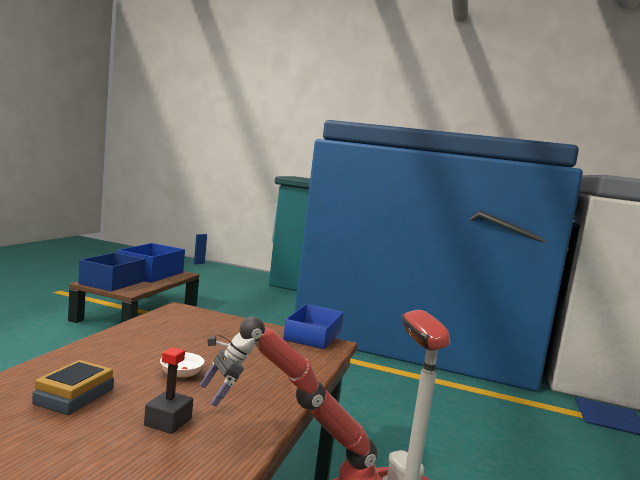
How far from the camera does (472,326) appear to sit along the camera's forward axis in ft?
14.256

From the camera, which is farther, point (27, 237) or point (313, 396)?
point (27, 237)

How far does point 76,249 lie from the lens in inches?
286.52

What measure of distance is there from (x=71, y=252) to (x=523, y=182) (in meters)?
5.873

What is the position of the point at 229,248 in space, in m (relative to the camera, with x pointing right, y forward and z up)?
(-1.330, 7.575, -0.125)

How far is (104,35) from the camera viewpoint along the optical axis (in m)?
8.082

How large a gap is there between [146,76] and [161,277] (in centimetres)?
402.1

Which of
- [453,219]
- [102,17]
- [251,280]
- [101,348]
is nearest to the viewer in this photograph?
[101,348]

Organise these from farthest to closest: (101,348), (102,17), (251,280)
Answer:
(102,17)
(251,280)
(101,348)

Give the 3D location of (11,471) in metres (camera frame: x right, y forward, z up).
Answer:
(-0.814, 1.360, -0.611)

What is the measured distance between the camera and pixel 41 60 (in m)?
7.051

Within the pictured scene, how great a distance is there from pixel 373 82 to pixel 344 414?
559.1 centimetres

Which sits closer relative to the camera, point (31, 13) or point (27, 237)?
point (31, 13)

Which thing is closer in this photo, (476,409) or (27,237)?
(476,409)

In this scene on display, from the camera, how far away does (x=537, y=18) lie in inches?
237.26

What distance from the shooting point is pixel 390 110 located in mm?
6652

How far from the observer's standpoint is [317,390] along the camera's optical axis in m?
1.698

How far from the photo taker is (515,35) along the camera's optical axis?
20.067 feet

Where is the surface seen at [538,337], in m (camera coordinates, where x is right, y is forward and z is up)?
(1.780, 4.198, -0.794)

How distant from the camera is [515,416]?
12.410 ft

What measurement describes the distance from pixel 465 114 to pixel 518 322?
10.195 feet

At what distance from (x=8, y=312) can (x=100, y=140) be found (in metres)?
4.474

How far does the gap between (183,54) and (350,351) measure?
624.5 centimetres
